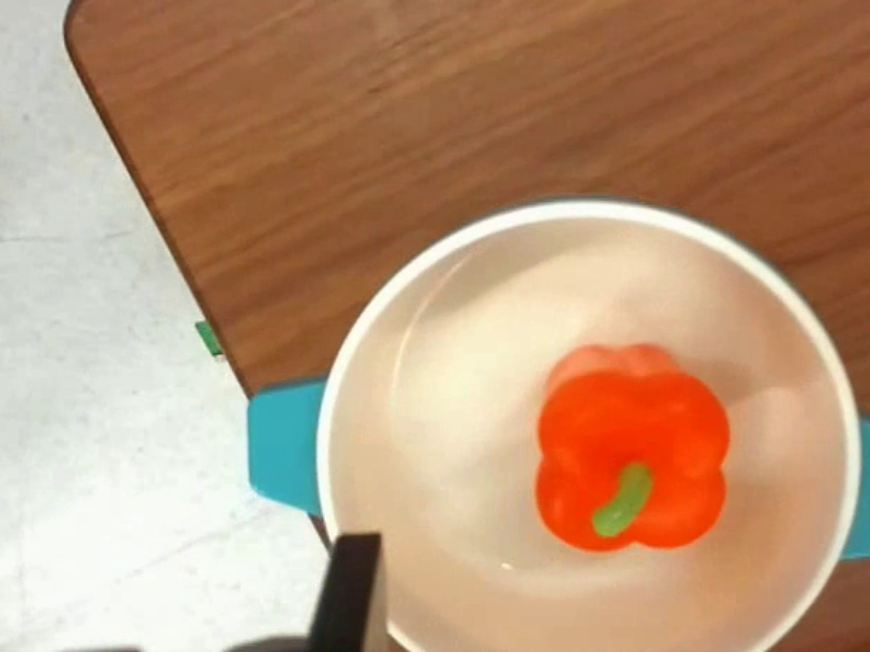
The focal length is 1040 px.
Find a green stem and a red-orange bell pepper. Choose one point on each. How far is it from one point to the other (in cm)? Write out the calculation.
Green stem: pixel (615, 514), depth ~ 27.8 cm
Red-orange bell pepper: pixel (634, 436), depth ~ 27.8 cm
Offset in the image plane ~ 2.1 cm
Depth offset = 27.8 - 27.8 = 0.0 cm
Distance = sqrt(offset in the image plane**2 + depth offset**2) = sqrt(2.1**2 + 0.0**2) = 2.1 cm
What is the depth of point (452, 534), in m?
0.301
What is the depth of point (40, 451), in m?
1.091
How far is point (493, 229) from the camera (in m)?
0.223
